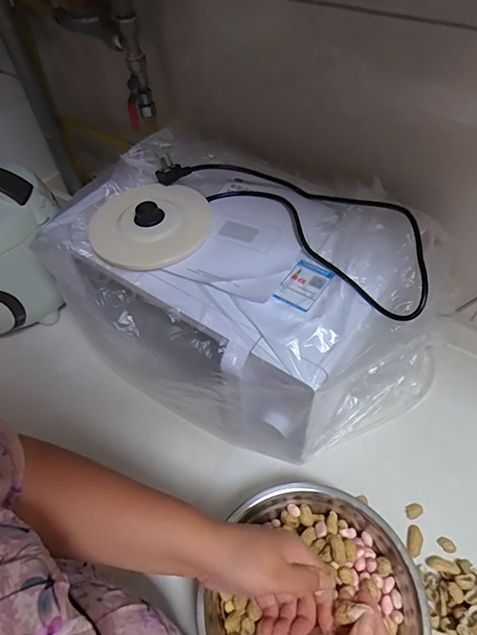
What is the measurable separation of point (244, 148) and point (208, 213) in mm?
264

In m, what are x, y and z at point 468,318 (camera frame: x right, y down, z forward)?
(0.356, 0.002, 0.648)

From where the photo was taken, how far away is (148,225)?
1.644ft

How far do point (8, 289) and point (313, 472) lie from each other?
1.671ft

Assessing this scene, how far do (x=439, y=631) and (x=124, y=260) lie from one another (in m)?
0.542

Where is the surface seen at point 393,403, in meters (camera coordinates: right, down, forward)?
(0.233, 0.129, 0.630)

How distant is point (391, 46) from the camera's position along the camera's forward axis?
2.087 ft

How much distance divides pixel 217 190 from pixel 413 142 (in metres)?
0.347

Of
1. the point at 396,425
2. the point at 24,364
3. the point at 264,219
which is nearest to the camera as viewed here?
the point at 264,219

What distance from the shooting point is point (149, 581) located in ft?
1.680

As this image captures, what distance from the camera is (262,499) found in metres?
0.486

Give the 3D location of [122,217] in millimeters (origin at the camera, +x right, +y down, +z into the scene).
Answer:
(-143, -124, 516)

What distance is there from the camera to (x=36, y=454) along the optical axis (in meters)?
0.346

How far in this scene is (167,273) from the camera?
48.7cm

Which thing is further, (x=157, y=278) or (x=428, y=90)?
(x=428, y=90)

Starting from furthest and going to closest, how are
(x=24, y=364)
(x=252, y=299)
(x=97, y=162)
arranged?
(x=97, y=162) > (x=24, y=364) > (x=252, y=299)

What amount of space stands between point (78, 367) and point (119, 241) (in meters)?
0.368

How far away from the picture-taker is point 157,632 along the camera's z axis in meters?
0.353

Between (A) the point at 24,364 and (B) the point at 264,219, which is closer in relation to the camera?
(B) the point at 264,219

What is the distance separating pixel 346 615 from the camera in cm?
33.2

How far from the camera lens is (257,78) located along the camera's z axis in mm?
684

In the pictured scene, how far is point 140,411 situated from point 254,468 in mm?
197

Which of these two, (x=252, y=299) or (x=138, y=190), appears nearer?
(x=252, y=299)
